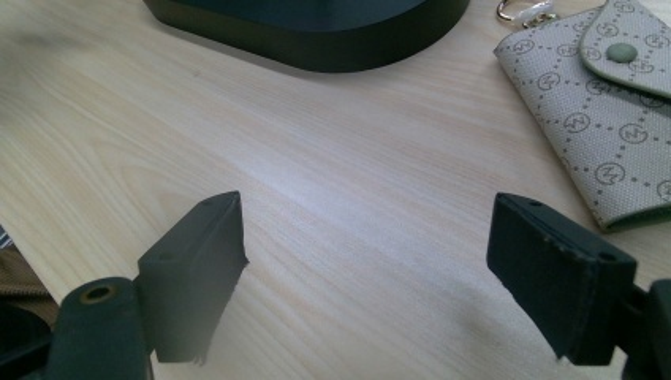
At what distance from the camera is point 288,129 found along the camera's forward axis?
19.6 centimetres

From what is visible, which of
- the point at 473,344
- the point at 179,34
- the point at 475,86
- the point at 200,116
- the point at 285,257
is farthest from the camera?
the point at 179,34

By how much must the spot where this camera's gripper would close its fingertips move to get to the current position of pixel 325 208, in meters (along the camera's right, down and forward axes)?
(-0.013, 0.002, 0.053)

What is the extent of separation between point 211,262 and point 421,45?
0.582 ft

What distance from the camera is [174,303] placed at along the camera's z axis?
66mm

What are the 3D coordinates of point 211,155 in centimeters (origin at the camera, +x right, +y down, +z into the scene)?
(-7.1, -1.9, 19.8)

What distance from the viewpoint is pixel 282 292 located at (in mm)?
149

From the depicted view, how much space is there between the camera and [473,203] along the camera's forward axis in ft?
0.492

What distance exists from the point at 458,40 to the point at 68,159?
0.258 m

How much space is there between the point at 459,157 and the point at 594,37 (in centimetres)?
7.4

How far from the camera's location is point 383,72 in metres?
0.201

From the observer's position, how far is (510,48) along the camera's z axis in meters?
0.167

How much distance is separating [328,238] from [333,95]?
0.088m

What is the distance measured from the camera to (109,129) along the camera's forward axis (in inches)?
9.11

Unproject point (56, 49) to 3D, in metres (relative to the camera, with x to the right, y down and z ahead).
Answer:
(-0.249, -0.125, 0.305)

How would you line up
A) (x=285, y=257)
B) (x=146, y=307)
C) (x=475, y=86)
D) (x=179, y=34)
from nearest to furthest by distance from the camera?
1. (x=146, y=307)
2. (x=285, y=257)
3. (x=475, y=86)
4. (x=179, y=34)

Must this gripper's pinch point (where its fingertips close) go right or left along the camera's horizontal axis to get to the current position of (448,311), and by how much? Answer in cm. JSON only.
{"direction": "right", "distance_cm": 3.5}

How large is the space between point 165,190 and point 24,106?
0.596ft

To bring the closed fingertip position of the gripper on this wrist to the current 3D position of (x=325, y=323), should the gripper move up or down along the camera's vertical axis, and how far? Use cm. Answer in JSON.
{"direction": "down", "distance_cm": 4.8}

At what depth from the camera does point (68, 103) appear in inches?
10.14

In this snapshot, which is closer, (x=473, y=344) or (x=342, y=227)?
(x=473, y=344)

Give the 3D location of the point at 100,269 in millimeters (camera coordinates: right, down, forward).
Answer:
(-120, 41, 175)

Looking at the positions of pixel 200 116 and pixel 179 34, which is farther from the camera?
pixel 179 34

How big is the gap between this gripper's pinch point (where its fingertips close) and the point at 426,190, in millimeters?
57

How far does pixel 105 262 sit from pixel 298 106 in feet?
0.435

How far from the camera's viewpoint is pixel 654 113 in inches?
5.08

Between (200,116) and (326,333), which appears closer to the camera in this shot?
(326,333)
